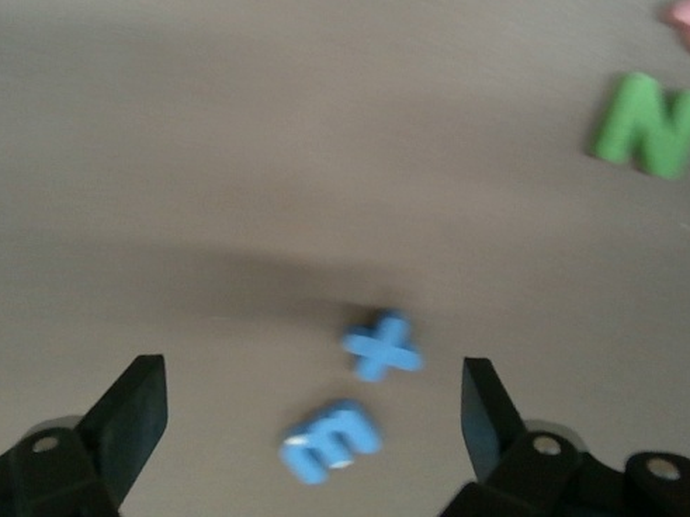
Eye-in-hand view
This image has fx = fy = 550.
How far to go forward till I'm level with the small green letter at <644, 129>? 1.2 in
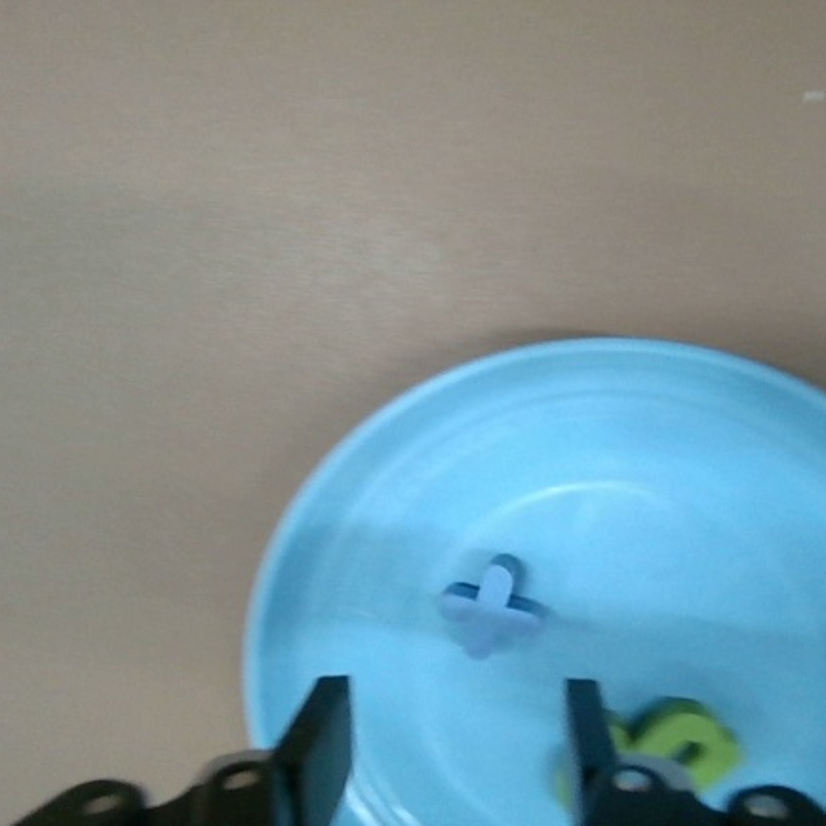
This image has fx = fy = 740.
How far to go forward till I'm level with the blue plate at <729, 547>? 1.5 in
